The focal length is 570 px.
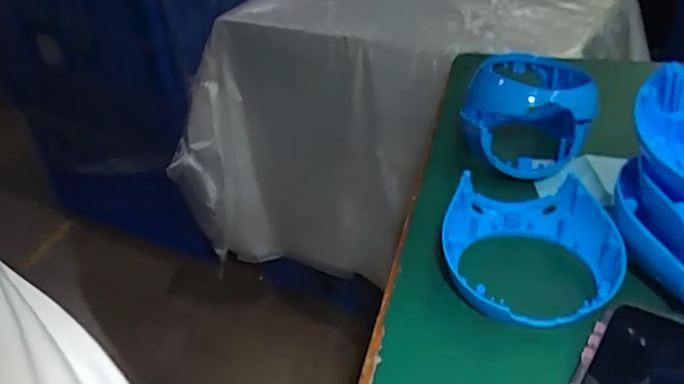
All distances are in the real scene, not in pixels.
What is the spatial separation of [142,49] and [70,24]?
29.5cm

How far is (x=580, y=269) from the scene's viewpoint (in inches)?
18.54

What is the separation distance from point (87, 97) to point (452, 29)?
44.85 inches

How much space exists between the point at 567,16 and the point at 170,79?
0.919m

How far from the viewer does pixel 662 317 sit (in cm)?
40.9

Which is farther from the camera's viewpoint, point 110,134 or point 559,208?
point 110,134

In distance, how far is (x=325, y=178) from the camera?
4.603 ft

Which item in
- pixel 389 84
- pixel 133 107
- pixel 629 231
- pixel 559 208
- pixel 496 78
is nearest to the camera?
pixel 629 231

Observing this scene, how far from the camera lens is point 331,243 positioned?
4.730 ft

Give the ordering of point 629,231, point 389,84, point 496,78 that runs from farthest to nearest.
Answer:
point 389,84 > point 496,78 > point 629,231

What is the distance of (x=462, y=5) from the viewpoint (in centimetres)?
109.2

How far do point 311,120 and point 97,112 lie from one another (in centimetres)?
75.0

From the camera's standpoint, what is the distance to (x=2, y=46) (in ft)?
5.801

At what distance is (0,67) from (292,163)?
108.0 centimetres

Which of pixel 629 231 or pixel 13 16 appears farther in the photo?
pixel 13 16

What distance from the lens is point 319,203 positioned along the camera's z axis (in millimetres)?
1435

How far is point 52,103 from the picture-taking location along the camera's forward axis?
1.787 meters

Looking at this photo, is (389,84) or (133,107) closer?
(389,84)

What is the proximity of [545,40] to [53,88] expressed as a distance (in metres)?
1.459

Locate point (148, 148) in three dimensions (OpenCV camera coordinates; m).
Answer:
(-0.557, -0.124, 1.653)

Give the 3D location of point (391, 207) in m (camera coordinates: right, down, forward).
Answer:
(0.114, 0.035, 1.313)

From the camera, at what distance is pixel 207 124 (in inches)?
54.00

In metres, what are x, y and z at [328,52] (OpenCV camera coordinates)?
(-0.027, -0.273, 1.119)
